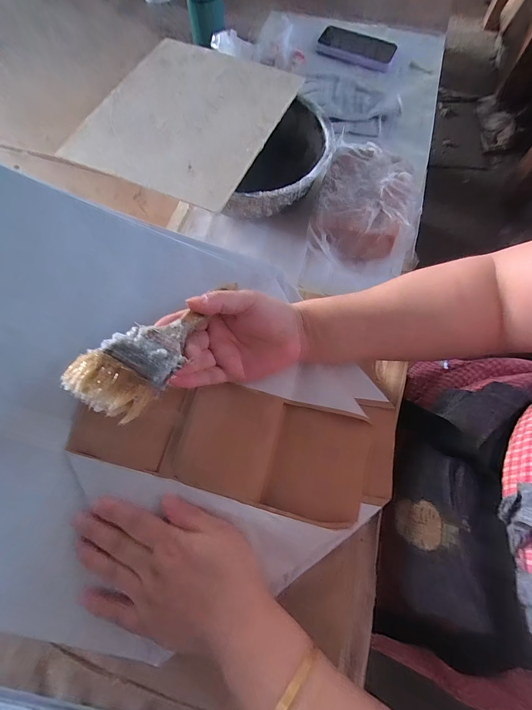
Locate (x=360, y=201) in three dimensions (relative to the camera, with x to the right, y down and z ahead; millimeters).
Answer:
(122, -197, 389)

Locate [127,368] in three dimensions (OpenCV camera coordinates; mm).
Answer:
(-91, 9, 200)

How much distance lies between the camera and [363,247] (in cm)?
39.6

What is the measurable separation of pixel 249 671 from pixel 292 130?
0.600 metres

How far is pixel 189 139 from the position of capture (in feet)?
1.311

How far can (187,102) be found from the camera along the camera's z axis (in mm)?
419

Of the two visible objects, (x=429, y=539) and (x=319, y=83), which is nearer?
(x=429, y=539)

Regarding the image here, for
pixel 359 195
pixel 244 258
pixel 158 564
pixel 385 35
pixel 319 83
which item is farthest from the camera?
pixel 385 35

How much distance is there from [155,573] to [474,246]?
5.009ft

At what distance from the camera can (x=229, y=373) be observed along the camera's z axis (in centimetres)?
28.8

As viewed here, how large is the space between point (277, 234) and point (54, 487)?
0.388 meters

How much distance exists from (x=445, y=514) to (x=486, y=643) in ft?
0.337

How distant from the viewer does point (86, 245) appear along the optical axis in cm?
30.6

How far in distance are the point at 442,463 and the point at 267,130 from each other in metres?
0.445

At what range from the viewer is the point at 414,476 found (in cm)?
30.6

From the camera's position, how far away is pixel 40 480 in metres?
0.255

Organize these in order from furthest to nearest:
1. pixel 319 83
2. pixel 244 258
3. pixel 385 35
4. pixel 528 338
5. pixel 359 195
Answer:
1. pixel 385 35
2. pixel 319 83
3. pixel 359 195
4. pixel 244 258
5. pixel 528 338

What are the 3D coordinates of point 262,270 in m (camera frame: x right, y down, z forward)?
(-0.004, -0.098, 0.354)

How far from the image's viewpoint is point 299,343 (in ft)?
0.952

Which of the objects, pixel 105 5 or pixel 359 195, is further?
pixel 105 5

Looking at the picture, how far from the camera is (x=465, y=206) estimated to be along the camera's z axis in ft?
4.018

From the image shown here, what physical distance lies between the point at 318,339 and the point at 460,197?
1.356 meters

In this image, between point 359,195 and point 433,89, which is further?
point 433,89
